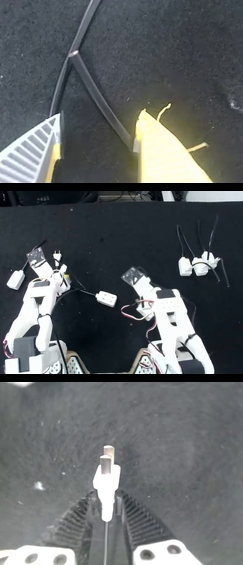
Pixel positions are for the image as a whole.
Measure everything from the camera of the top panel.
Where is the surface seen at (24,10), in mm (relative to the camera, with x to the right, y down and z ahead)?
(-45, -38, 123)

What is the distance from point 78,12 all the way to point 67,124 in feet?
0.177

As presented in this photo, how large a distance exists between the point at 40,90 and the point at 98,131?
3.5cm

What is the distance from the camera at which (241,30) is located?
6.20 inches

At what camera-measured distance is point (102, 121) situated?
13.8 centimetres

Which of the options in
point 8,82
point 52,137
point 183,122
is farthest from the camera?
point 183,122

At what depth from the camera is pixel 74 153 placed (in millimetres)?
135

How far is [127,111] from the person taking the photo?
0.463 feet

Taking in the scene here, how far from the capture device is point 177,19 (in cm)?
14.6

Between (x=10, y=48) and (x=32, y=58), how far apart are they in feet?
0.036

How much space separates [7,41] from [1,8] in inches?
0.58

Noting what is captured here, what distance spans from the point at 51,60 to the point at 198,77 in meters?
0.077

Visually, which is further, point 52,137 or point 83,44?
point 83,44

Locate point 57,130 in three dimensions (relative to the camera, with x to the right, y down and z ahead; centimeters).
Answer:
(-2.5, 1.6, 10.8)

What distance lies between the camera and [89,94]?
0.442 feet

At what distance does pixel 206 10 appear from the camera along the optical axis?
5.93 inches

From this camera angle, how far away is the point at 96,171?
139 mm

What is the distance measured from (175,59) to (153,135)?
5.5 centimetres

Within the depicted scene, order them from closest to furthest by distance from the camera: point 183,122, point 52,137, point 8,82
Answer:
point 52,137
point 8,82
point 183,122

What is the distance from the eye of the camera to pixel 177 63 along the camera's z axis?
14.7 centimetres

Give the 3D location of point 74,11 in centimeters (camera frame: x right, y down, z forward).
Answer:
(-2.3, -3.8, 12.9)

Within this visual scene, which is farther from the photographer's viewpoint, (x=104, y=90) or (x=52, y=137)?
(x=104, y=90)
